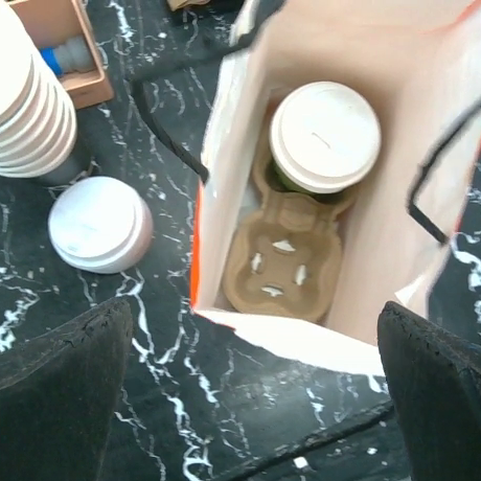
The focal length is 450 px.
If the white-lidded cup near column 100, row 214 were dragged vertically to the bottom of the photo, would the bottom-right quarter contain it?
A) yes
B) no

B

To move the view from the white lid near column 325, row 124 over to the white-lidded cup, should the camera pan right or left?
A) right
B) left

B

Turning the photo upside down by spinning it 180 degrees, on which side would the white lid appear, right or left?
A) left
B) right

A

